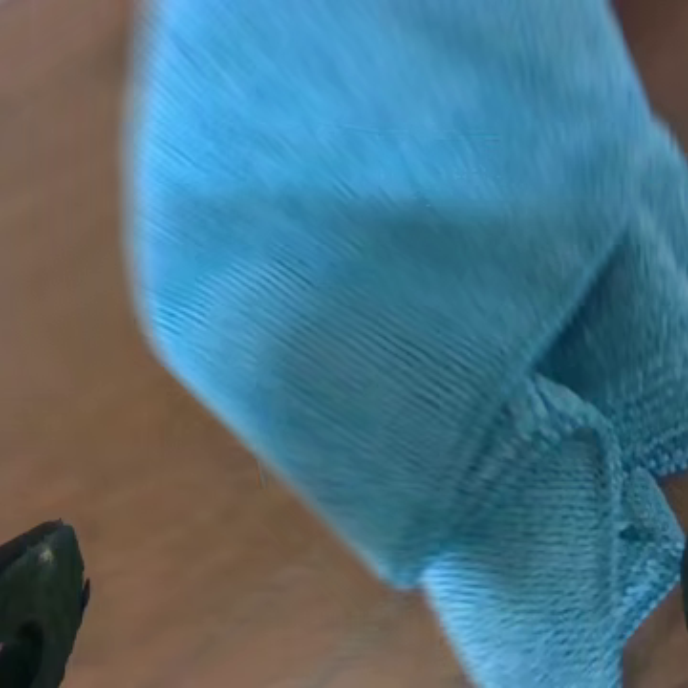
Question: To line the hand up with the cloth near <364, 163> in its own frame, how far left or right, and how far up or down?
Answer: Left 0.1in, then up 1.8in.

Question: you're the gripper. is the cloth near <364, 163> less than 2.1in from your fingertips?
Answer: No.

